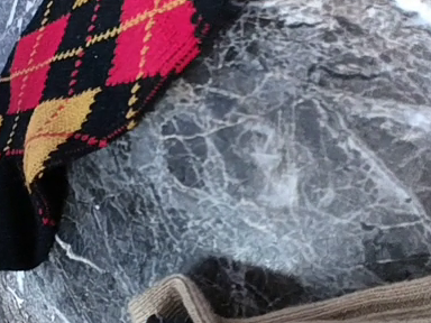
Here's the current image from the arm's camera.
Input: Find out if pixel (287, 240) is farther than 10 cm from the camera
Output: no
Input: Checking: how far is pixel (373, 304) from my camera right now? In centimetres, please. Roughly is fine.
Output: 7
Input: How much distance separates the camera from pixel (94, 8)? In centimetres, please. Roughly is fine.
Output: 11
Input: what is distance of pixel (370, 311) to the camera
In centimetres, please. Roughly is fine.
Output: 7
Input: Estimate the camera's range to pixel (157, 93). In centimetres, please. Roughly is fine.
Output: 10
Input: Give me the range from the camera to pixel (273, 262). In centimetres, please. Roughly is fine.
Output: 9
